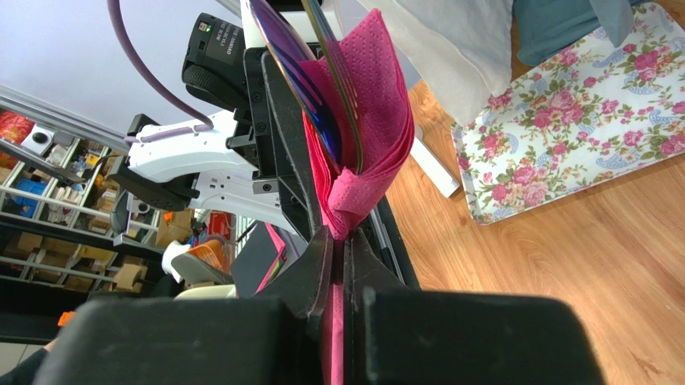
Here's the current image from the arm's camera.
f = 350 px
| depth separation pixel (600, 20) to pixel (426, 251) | 229 millimetres |
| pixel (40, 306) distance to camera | 4027 millimetres |
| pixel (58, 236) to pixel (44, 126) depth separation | 3326 millimetres |
